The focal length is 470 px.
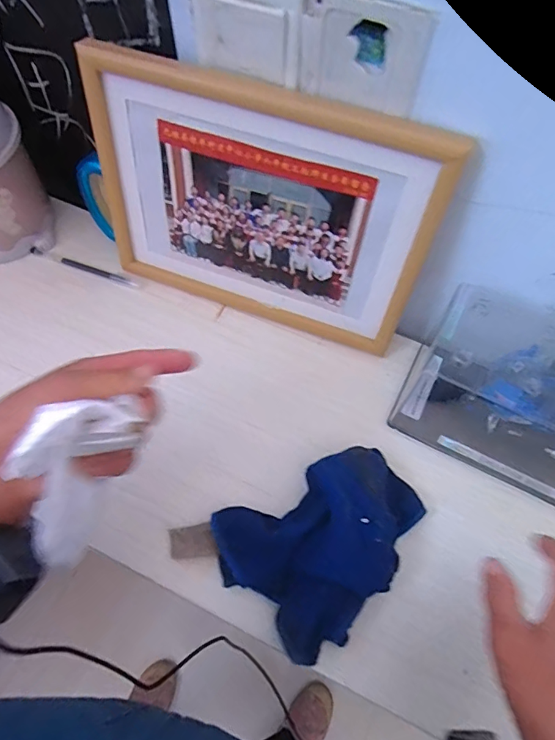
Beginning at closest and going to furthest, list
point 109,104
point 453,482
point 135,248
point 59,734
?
point 59,734 < point 109,104 < point 453,482 < point 135,248

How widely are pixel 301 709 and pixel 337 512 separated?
0.926 m

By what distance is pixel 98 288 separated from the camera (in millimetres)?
529

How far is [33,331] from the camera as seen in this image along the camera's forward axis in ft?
1.677

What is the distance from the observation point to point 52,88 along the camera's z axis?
1.604ft

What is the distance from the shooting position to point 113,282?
1.760 ft

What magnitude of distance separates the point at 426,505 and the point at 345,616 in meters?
0.131

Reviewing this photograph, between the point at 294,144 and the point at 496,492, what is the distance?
380 mm

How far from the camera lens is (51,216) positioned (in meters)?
0.578

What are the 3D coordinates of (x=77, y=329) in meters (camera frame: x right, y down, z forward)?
(-0.215, -0.044, 0.510)

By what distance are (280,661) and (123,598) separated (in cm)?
75.9

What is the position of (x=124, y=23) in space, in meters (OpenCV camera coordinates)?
(-0.126, -0.286, 0.392)

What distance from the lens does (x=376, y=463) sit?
434 millimetres

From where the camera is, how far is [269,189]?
41.2 centimetres

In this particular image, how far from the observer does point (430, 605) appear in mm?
400

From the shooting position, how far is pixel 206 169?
16.61 inches

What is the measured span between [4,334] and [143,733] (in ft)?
1.352

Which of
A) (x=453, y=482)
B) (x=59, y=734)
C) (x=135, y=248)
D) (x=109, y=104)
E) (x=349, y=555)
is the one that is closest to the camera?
(x=59, y=734)

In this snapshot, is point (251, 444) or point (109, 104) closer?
point (109, 104)

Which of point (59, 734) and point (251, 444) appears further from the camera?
point (251, 444)

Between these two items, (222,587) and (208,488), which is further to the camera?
(208,488)

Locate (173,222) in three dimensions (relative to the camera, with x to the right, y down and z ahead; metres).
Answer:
(-0.106, -0.151, 0.484)

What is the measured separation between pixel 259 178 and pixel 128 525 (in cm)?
32.4
